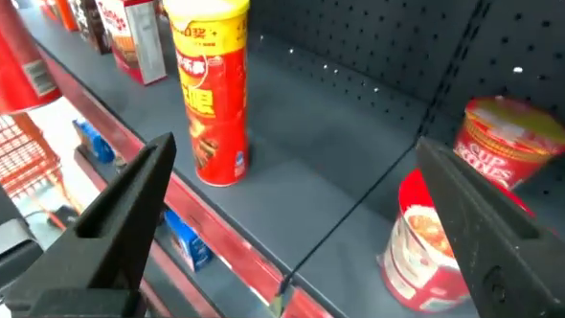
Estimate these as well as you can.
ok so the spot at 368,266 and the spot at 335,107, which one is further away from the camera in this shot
The spot at 335,107
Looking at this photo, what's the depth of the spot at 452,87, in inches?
16.0 inches
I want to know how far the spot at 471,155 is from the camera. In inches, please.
13.4 inches
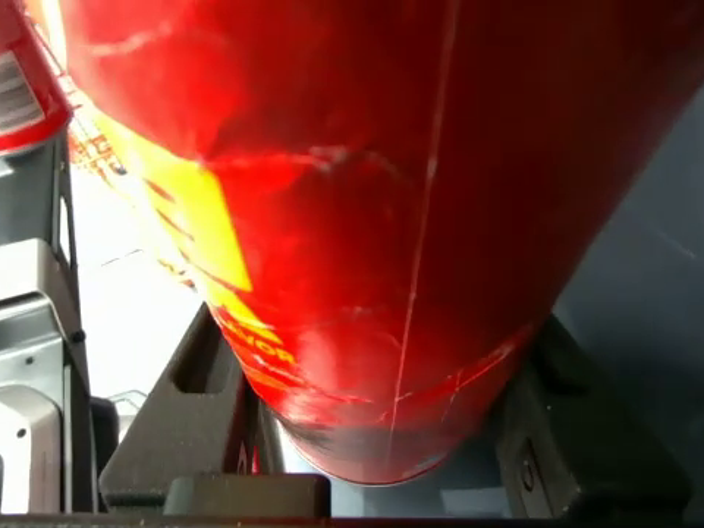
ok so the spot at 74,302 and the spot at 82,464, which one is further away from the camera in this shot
The spot at 74,302
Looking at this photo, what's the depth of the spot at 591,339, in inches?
7.7 inches
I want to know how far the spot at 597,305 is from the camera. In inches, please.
8.0 inches
